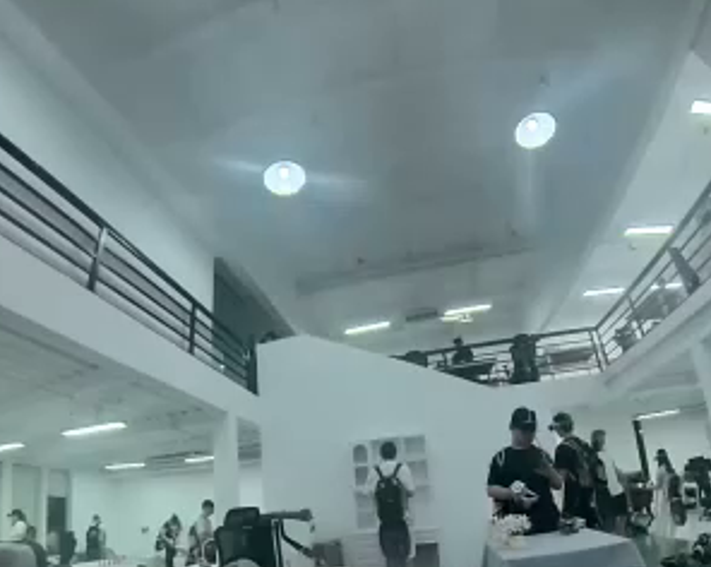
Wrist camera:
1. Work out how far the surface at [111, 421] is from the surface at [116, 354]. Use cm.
227.9cm.
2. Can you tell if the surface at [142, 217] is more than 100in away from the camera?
Yes.
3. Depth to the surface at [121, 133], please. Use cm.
396.0cm.
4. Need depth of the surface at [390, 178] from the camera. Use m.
6.513m.
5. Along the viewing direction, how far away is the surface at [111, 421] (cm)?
397.8cm.
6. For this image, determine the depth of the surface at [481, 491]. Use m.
4.059m.
